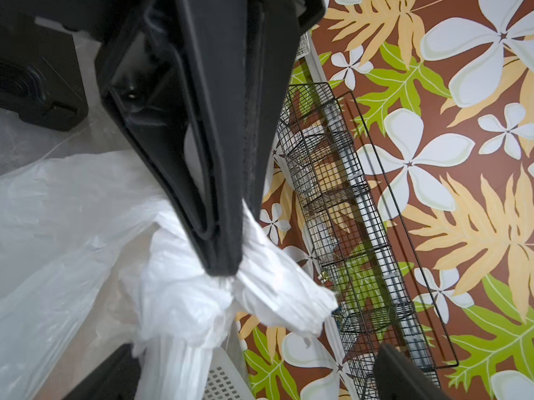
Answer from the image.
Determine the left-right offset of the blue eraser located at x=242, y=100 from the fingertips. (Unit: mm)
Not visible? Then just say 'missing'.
missing
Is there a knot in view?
yep
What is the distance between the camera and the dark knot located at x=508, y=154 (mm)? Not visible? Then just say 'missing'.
missing
